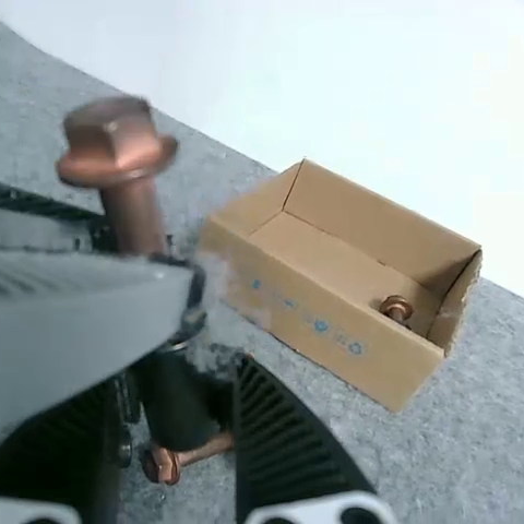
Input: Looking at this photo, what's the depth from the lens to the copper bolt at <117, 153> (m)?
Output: It's roughly 0.078 meters from the lens.
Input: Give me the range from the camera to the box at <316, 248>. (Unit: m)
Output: 0.396 meters, roughly.
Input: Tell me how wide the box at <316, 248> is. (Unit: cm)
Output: It's about 15.7 centimeters across.
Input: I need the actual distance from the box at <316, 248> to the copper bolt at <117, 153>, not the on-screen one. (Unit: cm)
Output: approx 33.4 centimeters
